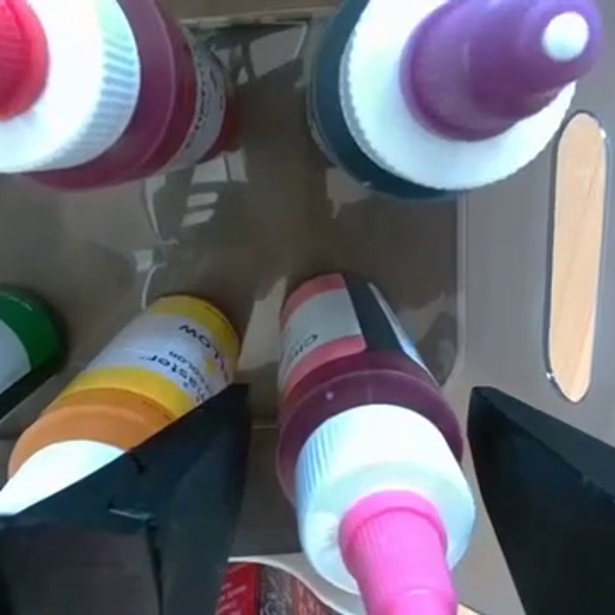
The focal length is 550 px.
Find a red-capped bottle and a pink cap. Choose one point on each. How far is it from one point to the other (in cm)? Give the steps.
Red-capped bottle: pixel (69, 93), depth ≈ 6.4 cm
Pink cap: pixel (392, 527), depth ≈ 6.9 cm
Offset in the image plane ≈ 6.5 cm
Depth offset = 6.9 − 6.4 = 0.5 cm
Straight-line distance = √(offset in the image plane² + depth offset²) = √(6.5² + 0.5²) = 6.5 cm
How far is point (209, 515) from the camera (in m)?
0.08
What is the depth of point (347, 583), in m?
0.08
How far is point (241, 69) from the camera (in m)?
0.15
